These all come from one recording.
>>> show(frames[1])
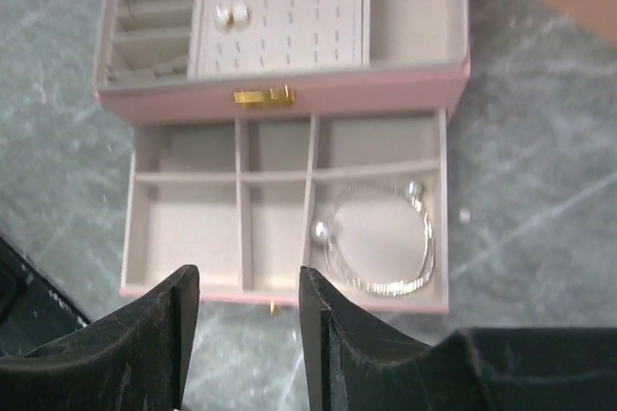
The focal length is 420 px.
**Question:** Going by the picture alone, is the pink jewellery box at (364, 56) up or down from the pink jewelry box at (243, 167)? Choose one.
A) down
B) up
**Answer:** B)

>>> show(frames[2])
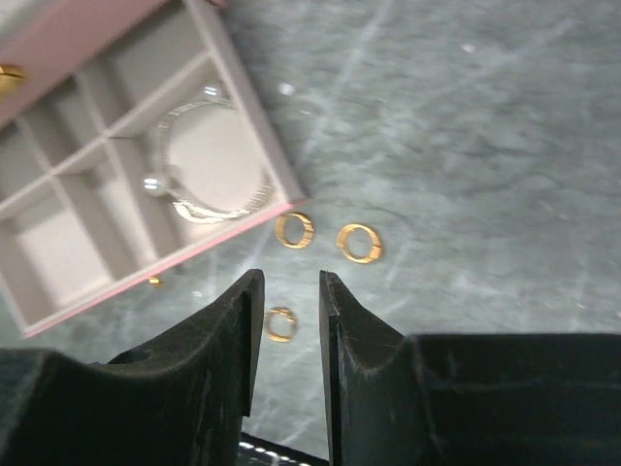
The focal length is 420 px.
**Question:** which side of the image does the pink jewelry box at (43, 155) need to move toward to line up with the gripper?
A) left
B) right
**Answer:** B)

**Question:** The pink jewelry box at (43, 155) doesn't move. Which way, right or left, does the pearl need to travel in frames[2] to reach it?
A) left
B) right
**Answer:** A)

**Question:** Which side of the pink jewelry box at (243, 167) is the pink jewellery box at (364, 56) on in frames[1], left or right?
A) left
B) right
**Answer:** B)

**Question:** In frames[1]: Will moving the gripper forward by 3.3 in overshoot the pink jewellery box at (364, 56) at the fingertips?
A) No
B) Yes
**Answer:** A)

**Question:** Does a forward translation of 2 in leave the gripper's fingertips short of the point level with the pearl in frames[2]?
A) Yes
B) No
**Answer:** A)

